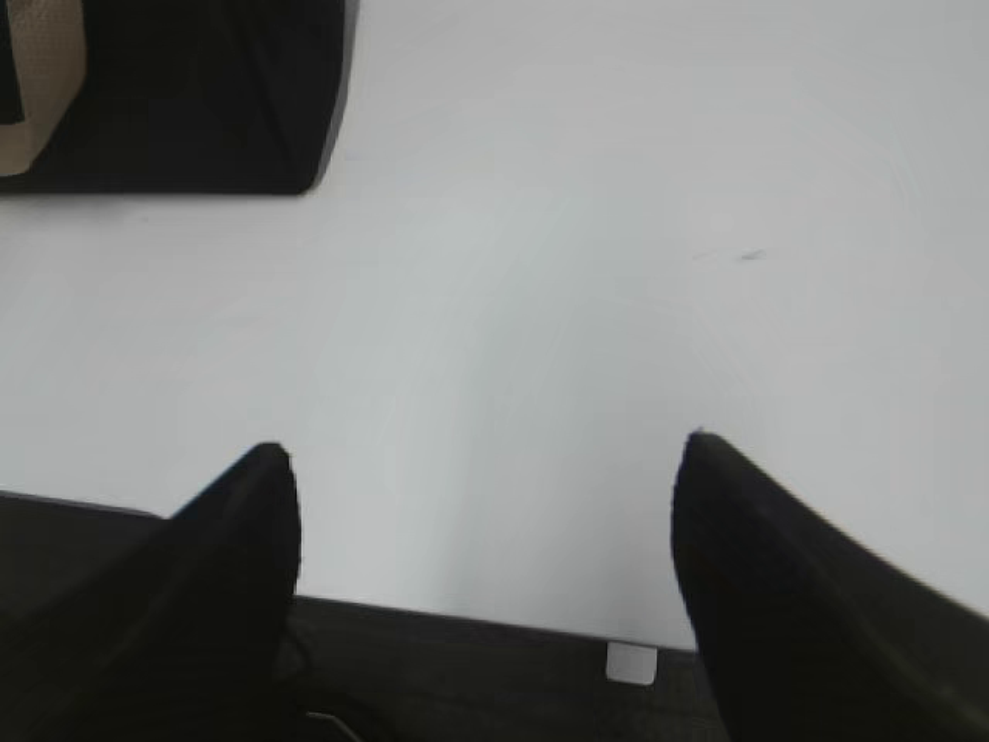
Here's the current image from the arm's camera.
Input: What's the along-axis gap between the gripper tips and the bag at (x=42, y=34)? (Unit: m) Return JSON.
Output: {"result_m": 0.231}
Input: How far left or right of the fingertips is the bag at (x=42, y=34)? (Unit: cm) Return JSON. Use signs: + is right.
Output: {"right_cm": -17.3}
